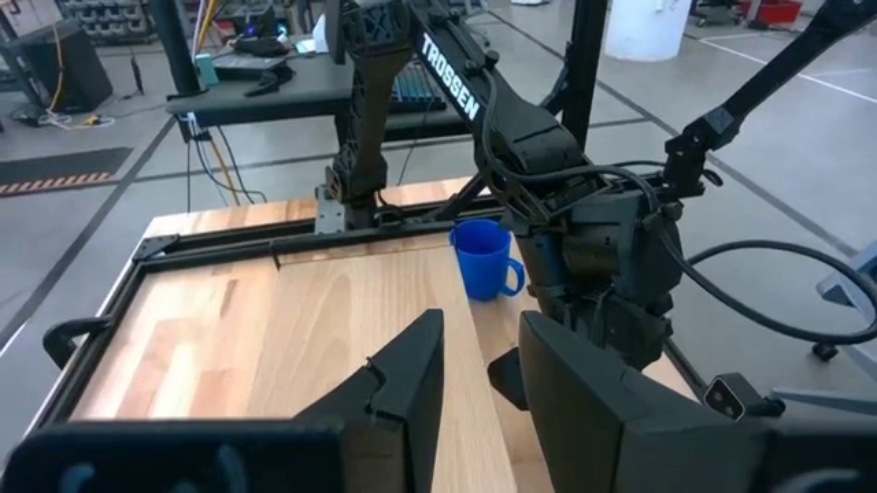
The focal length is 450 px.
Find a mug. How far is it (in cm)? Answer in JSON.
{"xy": [483, 258], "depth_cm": 60.1}
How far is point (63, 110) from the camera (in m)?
3.489
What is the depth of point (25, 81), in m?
3.255
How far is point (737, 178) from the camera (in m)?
2.459
